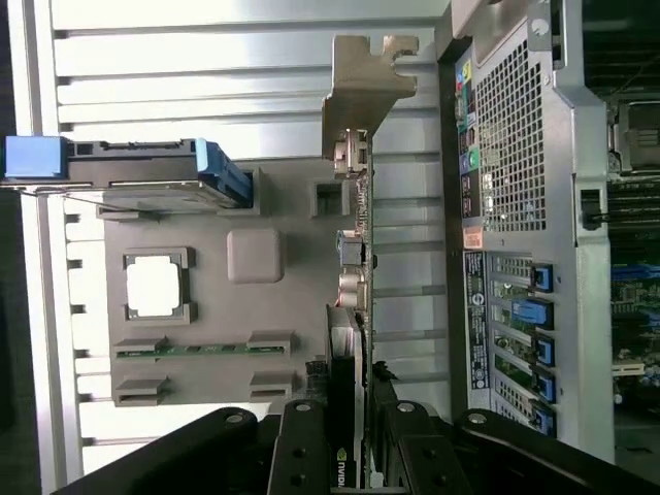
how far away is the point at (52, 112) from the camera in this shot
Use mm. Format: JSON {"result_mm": 354}
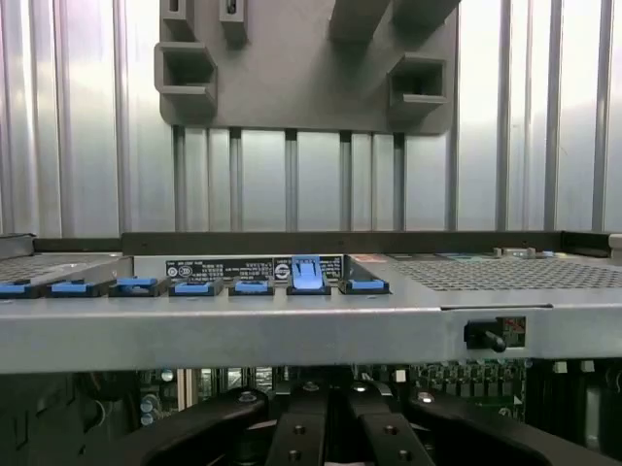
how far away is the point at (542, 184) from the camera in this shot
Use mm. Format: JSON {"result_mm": 292}
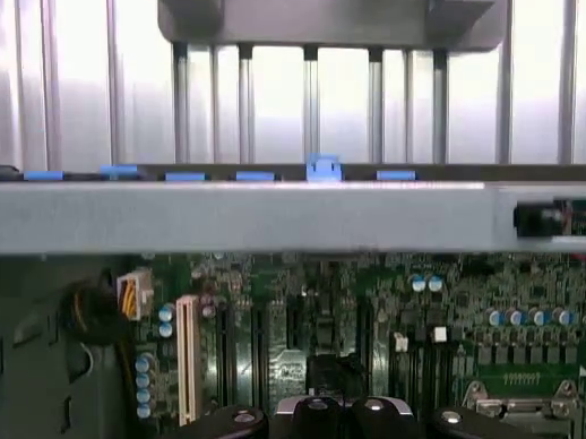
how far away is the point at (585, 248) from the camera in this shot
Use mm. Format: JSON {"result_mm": 107}
